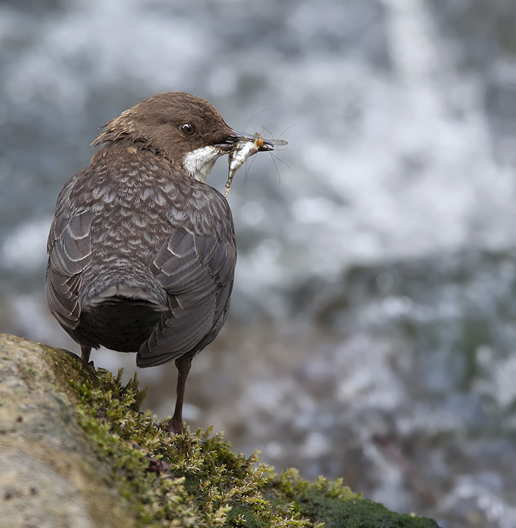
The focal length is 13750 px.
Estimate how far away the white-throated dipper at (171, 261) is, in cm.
448.0
